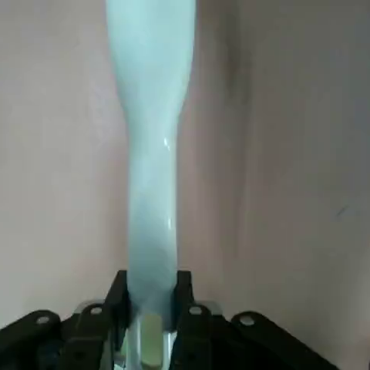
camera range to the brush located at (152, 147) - 13.0 centimeters
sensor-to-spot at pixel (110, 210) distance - 35.5 centimeters
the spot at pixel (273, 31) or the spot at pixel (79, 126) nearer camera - the spot at pixel (273, 31)
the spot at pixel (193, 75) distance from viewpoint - 28.3 centimeters
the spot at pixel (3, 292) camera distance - 42.6 centimeters
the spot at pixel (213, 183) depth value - 33.3 centimeters
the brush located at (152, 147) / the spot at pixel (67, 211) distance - 26.6 centimeters
